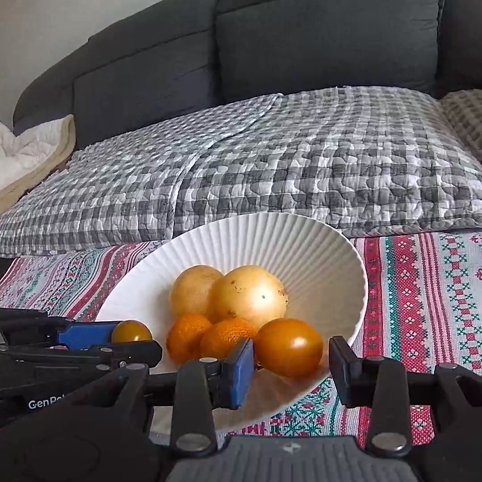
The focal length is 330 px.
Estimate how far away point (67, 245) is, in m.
0.423
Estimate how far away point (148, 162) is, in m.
0.435
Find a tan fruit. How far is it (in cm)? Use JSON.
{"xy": [190, 295], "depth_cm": 23.2}
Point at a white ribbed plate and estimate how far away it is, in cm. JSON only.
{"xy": [321, 269], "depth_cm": 24.6}
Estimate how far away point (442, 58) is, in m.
0.589
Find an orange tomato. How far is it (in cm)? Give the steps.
Location: (287, 346)
Edge pixels: (286, 376), (290, 318)
Size in pixels = sqrt((290 - 286)^2 + (376 - 318)^2) = 58 px
True size ≈ 2.7 cm
Depth = focal length * true size / size in pixels = 330 * 2.7 / 58 = 15.4 cm
